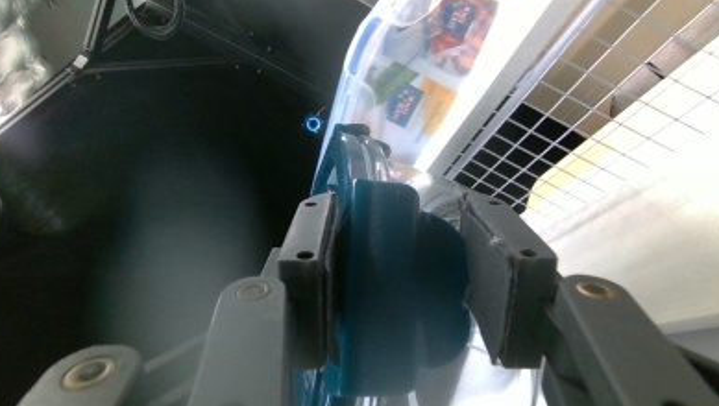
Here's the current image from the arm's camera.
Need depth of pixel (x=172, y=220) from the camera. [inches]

56.4

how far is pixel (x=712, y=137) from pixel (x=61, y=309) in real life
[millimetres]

1492

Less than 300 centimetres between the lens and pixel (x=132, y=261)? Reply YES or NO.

YES

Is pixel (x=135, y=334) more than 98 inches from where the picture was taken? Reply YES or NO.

NO

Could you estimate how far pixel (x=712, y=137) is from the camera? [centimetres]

29.2

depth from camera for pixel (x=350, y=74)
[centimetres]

22.2

